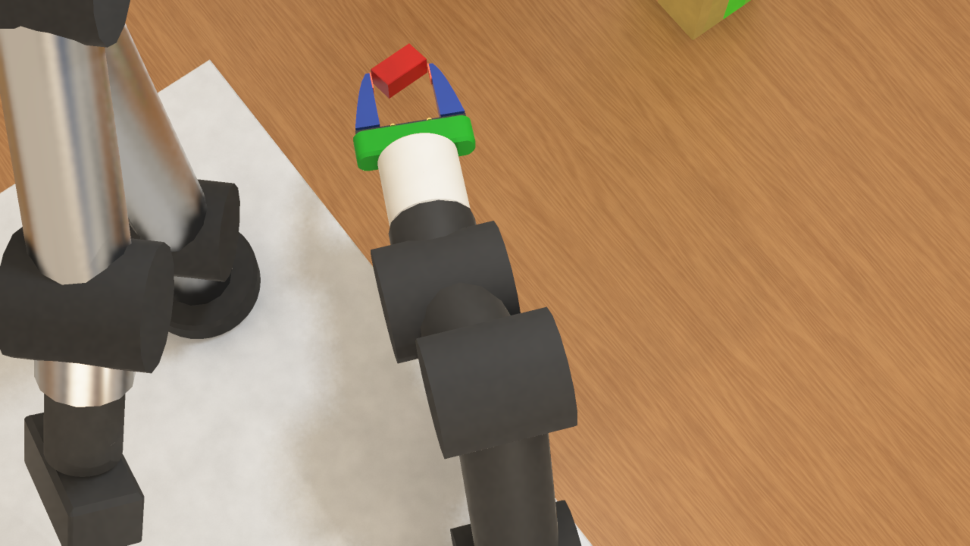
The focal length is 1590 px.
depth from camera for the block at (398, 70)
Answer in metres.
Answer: 1.49
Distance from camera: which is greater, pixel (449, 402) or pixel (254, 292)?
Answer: pixel (254, 292)
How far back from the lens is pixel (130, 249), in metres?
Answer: 1.11
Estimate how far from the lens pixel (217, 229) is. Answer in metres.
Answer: 1.47
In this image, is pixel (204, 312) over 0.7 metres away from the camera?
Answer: yes
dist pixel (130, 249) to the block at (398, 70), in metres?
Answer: 0.44
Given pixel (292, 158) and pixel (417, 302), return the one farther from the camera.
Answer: pixel (292, 158)
